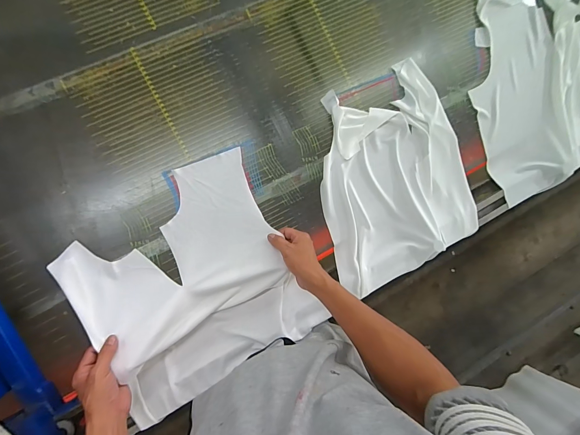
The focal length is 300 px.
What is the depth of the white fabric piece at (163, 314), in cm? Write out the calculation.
Endpoints: (88, 337), (276, 232)
Real span ≈ 41.5 cm
Span in pixels = sqrt((276 - 88)^2 + (337 - 232)^2) = 215 px
Distance from the camera = focal length * real span / span in pixels = 300 * 41.5 / 215 = 57.9 cm
